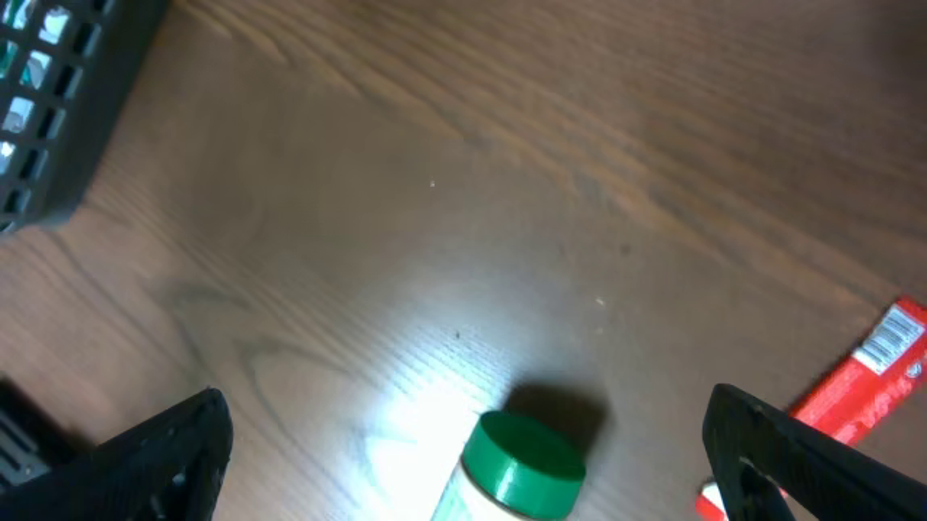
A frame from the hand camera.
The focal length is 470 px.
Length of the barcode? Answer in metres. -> 0.03m
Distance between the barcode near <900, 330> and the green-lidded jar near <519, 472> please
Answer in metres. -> 0.21m
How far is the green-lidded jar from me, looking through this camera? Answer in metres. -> 0.23m
